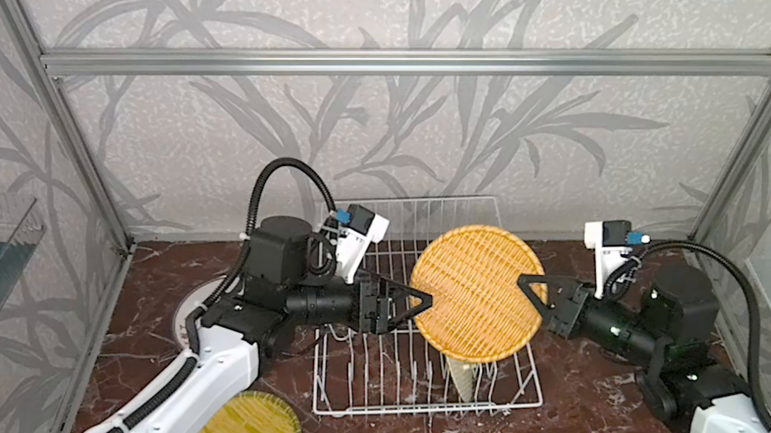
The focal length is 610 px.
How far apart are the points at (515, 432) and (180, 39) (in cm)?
81.8
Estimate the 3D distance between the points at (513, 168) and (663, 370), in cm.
61.4
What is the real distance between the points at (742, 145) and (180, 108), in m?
1.000
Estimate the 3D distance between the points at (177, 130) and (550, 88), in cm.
65.7
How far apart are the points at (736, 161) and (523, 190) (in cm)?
38.2
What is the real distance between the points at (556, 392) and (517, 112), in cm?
49.2
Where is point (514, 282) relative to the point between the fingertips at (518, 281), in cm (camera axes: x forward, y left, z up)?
0.5, 0.4, -0.1
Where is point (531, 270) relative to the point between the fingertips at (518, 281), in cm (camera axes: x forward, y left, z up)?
-0.7, -1.5, 1.3
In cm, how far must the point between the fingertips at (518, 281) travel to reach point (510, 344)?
8.2
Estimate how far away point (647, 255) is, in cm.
68.7
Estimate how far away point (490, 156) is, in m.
1.139
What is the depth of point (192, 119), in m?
1.068
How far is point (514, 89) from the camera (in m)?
1.031
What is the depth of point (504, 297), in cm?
78.6
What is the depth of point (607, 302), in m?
0.701
